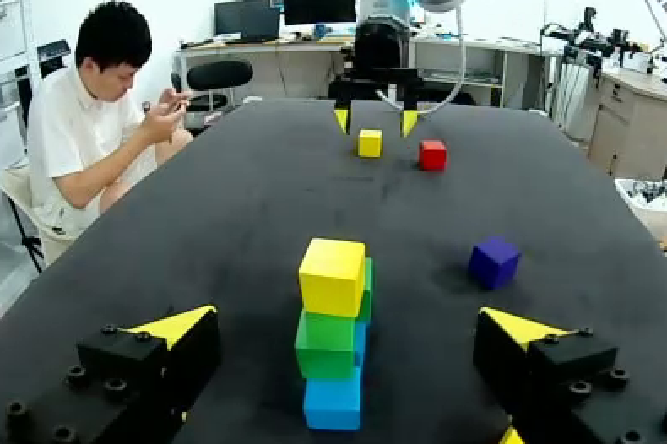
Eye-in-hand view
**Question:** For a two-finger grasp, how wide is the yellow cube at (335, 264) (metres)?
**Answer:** 0.034 metres

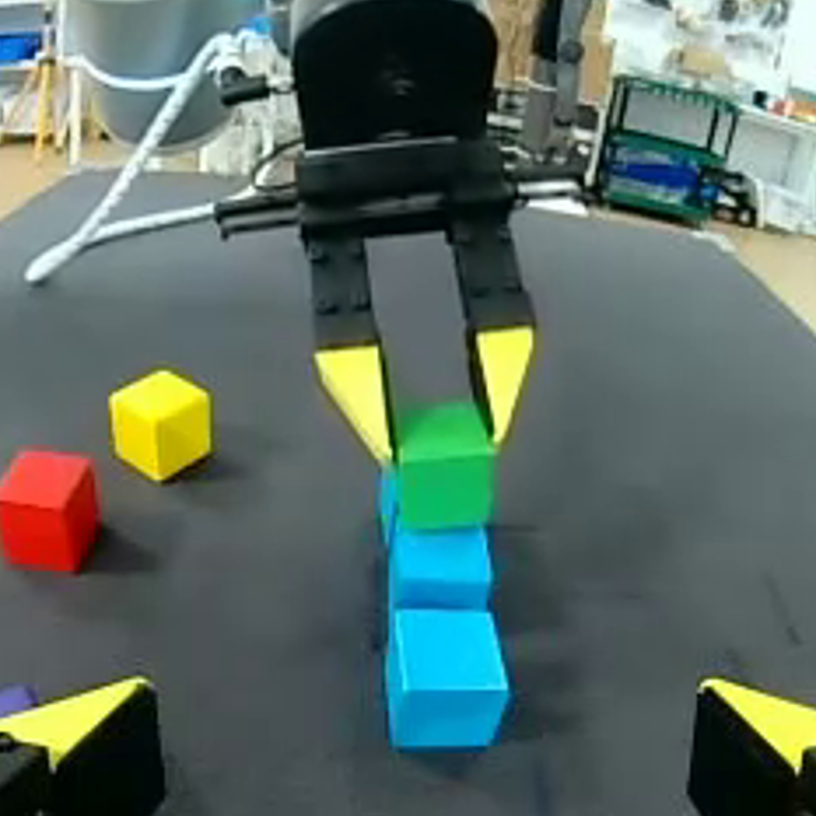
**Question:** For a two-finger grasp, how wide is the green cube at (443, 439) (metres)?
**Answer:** 0.029 metres

